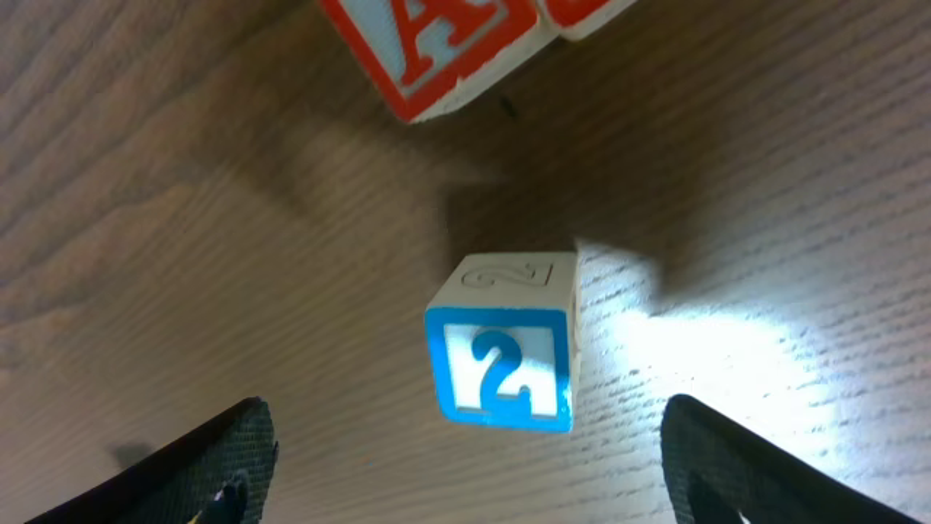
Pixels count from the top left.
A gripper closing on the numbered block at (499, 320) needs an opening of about 0.03 m.
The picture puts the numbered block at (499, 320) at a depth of 0.09 m.
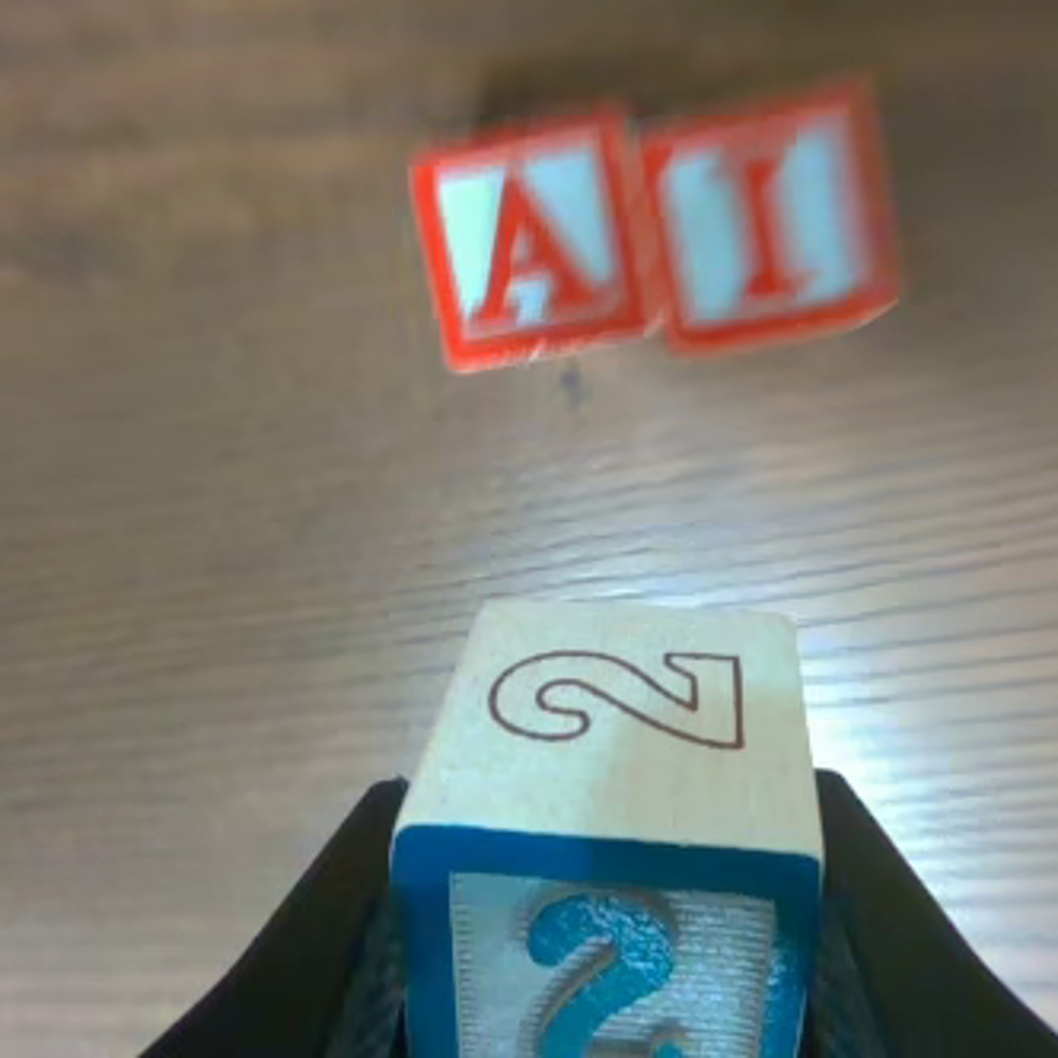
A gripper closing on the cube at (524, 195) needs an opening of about 0.03 m.
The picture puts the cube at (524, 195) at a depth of 0.14 m.
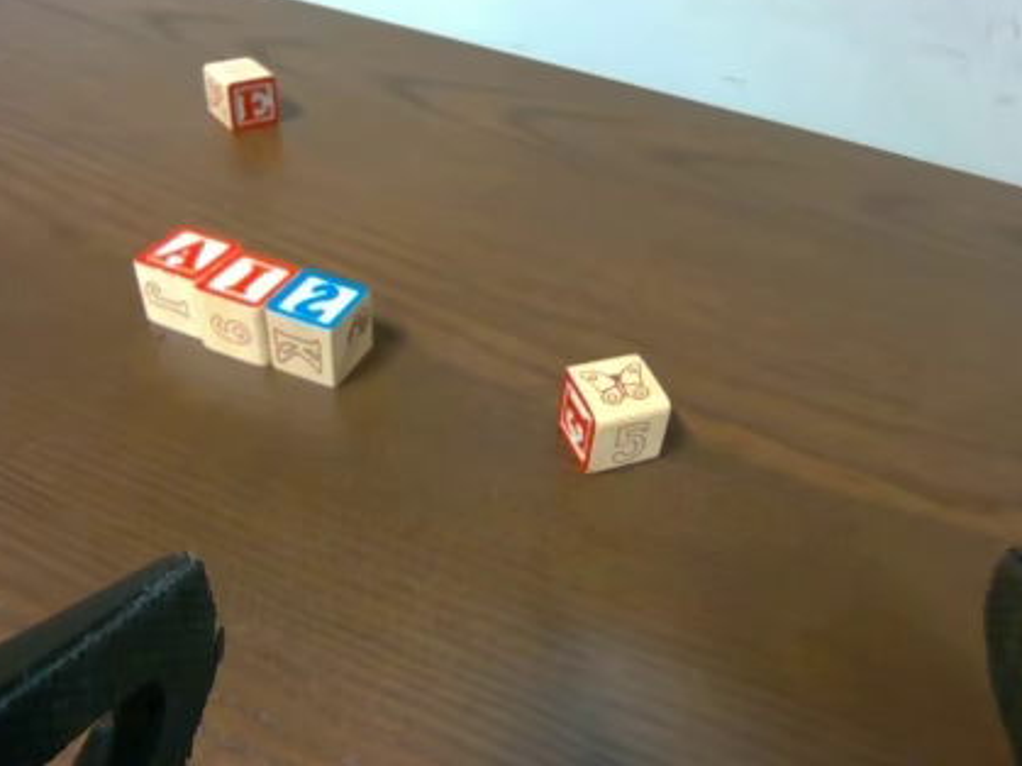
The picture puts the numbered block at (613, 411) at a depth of 0.28 m.
